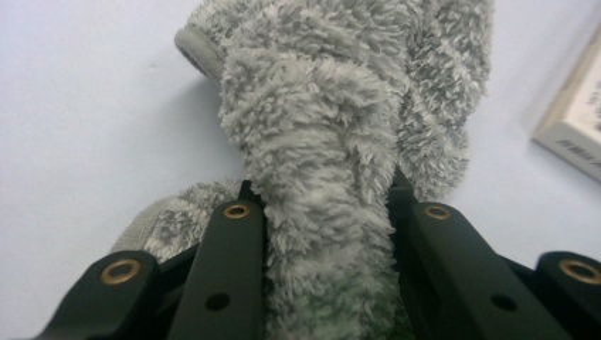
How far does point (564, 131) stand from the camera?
129 mm

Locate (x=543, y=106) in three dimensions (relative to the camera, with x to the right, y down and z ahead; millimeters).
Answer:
(117, -31, 147)

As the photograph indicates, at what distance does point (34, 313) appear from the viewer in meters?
0.107

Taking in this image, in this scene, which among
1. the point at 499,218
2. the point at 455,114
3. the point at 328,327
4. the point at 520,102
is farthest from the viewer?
the point at 520,102

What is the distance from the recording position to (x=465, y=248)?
6.3 centimetres

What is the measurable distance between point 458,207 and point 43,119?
182 millimetres

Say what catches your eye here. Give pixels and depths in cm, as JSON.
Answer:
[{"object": "book", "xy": [574, 133], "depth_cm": 12.7}]

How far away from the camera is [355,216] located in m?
0.073

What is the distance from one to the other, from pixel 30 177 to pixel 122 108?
0.045 metres

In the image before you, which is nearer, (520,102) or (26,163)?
(26,163)

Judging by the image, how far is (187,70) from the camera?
147 mm

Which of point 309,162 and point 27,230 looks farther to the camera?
point 27,230

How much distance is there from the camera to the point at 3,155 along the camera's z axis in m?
0.128

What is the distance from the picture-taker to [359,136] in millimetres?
77

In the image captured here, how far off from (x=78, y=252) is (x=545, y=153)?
199mm

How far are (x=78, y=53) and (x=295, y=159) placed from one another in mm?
141

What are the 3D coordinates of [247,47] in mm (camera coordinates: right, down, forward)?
(-15, -34, 84)

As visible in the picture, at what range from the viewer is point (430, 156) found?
0.101m
